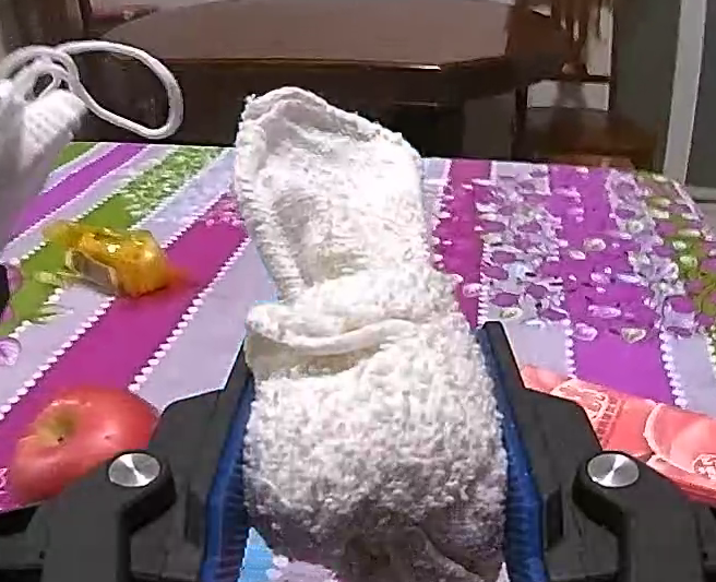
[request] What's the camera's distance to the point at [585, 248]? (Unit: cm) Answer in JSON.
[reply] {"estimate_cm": 50.6}
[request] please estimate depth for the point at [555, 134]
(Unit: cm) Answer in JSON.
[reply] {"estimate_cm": 190.4}
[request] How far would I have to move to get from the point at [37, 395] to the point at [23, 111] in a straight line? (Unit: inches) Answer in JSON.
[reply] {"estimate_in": 10.4}
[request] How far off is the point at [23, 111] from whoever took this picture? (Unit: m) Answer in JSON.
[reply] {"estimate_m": 0.129}
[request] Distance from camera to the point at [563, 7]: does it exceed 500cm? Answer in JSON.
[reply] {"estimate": false}
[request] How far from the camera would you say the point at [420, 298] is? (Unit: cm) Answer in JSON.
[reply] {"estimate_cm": 9.8}
